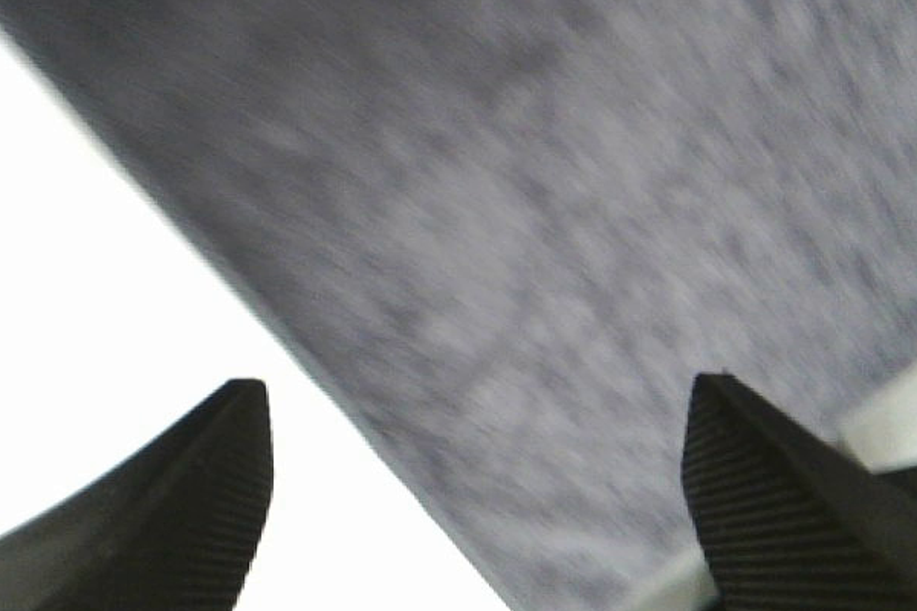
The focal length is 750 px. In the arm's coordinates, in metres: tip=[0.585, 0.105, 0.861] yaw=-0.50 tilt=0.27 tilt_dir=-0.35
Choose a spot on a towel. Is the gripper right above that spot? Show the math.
Towel: pixel (573, 203)
Where the gripper would land: (364, 200)
Gap right in the image ≈ 0.073 m
Gap up in the image ≈ -0.005 m
Image right, in the arm's axes = (cos(yaw), sin(yaw)) = (cos(-0.50), sin(-0.50)) = (0.878, -0.479)
Image up, in the arm's axes = (-sin(yaw), cos(yaw)) = (0.479, 0.878)
Move = gap right × image right + gap up × image up = 0.073 × (0.878, -0.479) + (-0.005) × (0.479, 0.878) = (0.062, -0.039) m
New position = tip + move = (0.585, 0.105) + (0.062, -0.039) = (0.647, 0.066) m
Distance to move = √(0.062² + (-0.039)²) = 0.073 m
Lined up (within 0.02 m)? 0.073 ≥ 0.02, so no
